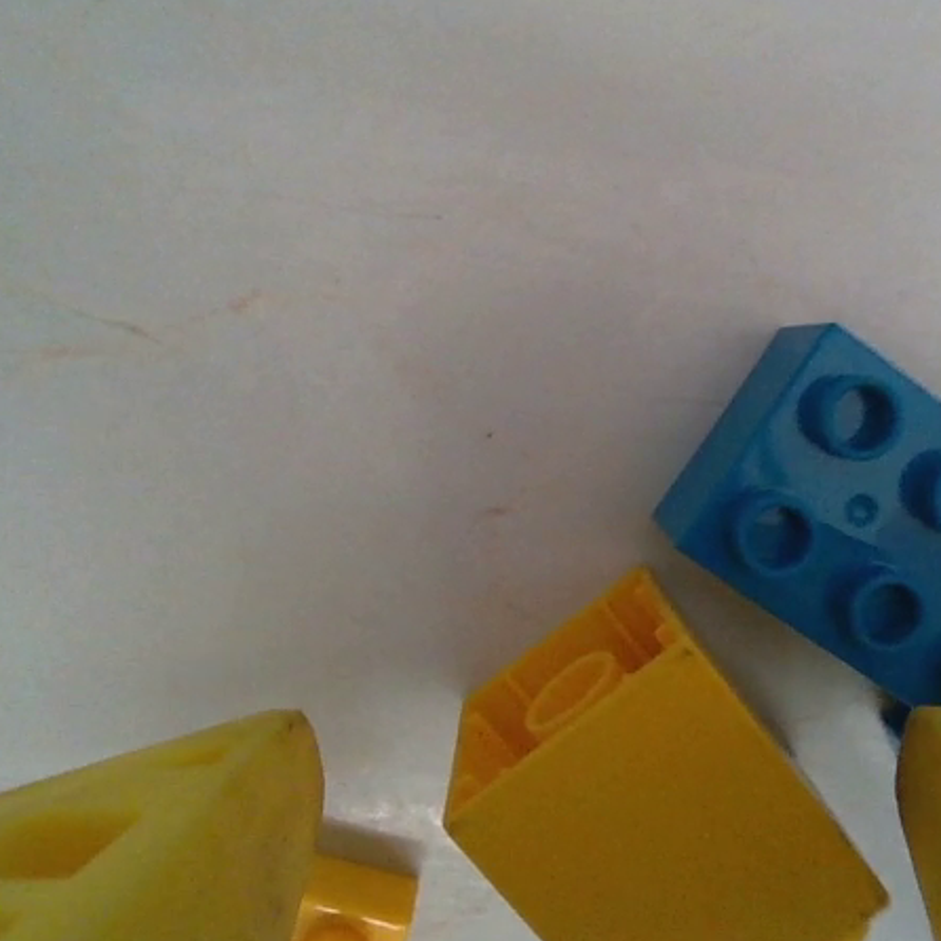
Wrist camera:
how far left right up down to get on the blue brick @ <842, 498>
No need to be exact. right: 0.03 m, up: 0.02 m
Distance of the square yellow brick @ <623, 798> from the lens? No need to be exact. 0.08 m
